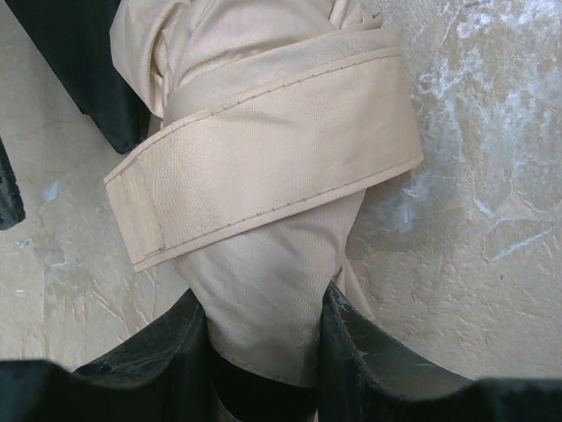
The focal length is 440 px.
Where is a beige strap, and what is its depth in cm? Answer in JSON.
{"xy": [313, 136], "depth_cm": 9.9}
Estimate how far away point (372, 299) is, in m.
0.152
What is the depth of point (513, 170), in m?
0.137
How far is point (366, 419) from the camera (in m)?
0.068
